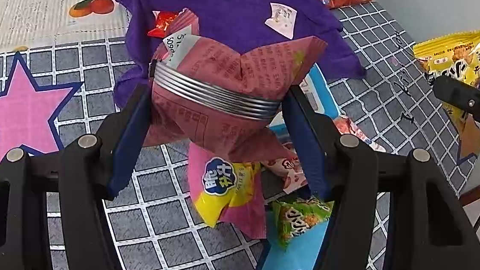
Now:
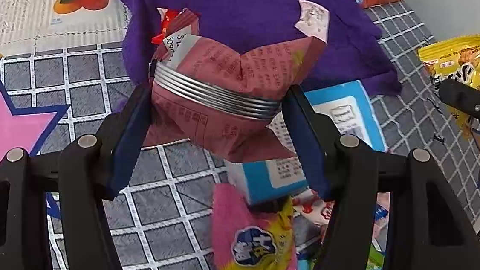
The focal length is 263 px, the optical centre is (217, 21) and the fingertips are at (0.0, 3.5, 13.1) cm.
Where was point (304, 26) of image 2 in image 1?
[273, 22]
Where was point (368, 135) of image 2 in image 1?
[324, 109]
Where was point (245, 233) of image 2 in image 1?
[211, 163]
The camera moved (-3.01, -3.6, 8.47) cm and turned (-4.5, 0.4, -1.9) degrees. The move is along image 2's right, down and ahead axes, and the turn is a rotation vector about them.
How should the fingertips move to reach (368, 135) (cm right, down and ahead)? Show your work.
Same point in image 1: (324, 109)
Lens distortion: too large to triangulate
Depth ~ 21.1 cm
Right of the camera ~ 14.9 cm
Down from the camera ~ 11.2 cm
From the fingertips = (right, down, depth) - fingertips = (14.9, 11.2, 21.1) - (0.0, 3.5, 13.1) = (14.9, 7.7, 8.0) cm
Between the fingers? no
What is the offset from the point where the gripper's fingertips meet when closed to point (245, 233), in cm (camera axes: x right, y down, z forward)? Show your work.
Same point in image 1: (211, 163)
Lens distortion: too large to triangulate
Depth ~ 13.8 cm
Right of the camera ~ 1.9 cm
Down from the camera ~ 14.7 cm
From the fingertips = (right, down, depth) - fingertips = (1.9, 14.7, 13.8) - (0.0, 3.5, 13.1) = (1.9, 11.2, 0.7) cm
Between the fingers? no
